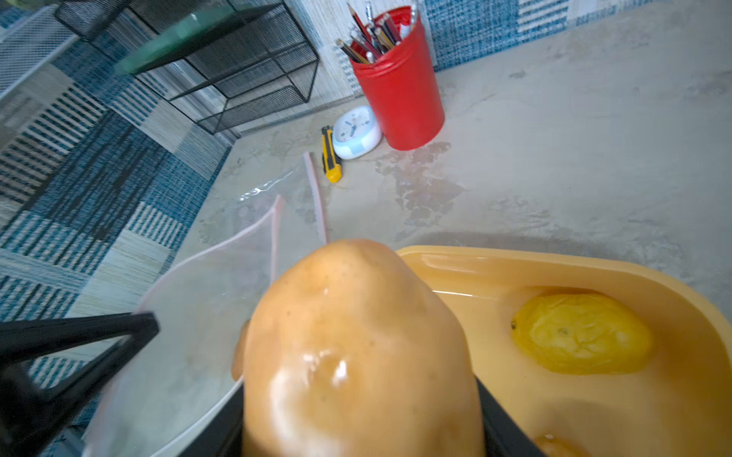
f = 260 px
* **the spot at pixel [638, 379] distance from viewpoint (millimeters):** 207
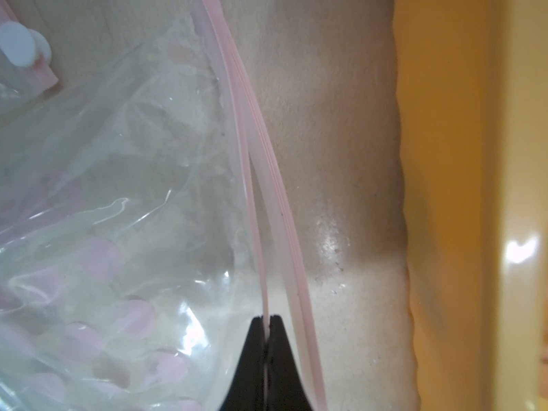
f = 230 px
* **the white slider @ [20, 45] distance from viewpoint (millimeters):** 94
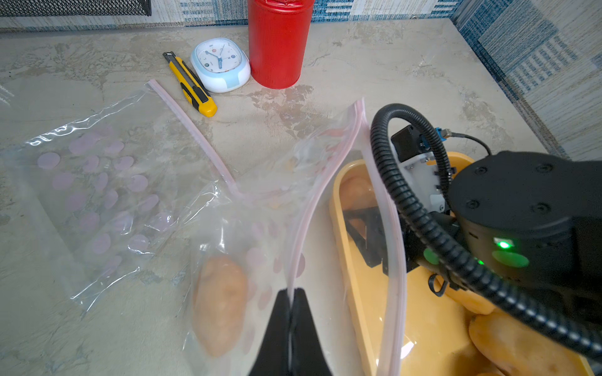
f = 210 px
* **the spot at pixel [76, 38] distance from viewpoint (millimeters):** 410
